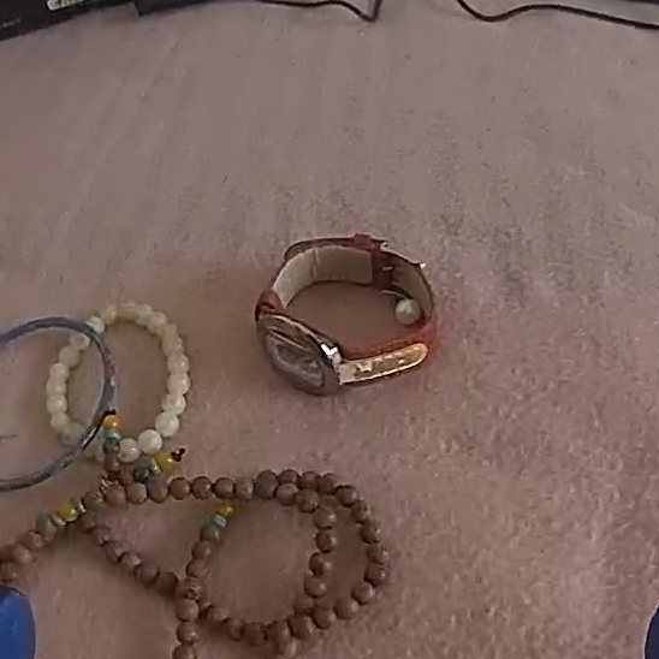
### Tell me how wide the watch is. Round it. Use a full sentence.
The physical width of the watch comes out to 6 centimeters.

